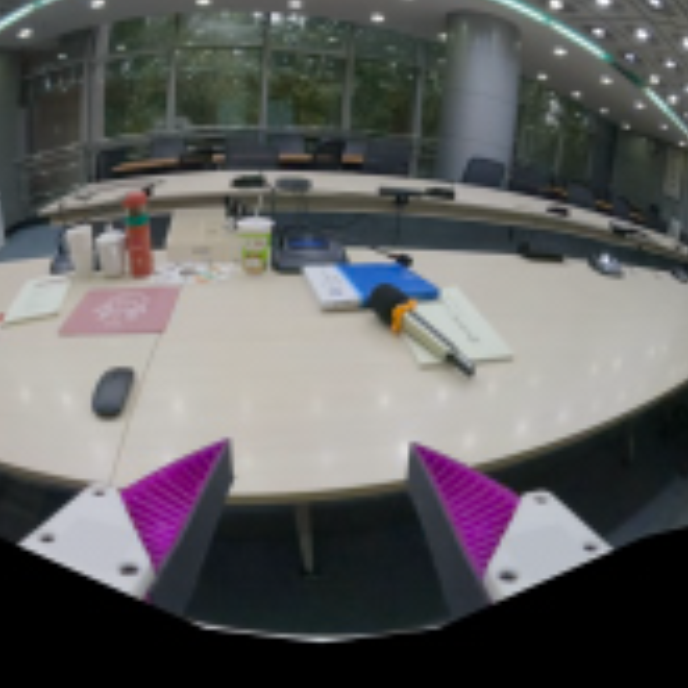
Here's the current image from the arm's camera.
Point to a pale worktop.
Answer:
(314, 369)
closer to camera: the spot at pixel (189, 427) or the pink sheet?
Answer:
spot at pixel (189, 427)
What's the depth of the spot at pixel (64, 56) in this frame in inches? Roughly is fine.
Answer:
105
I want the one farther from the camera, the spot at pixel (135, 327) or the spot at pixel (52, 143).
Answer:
spot at pixel (52, 143)
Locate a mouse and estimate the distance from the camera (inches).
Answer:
(114, 389), 18 inches
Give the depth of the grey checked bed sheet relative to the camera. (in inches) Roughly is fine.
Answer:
Not visible
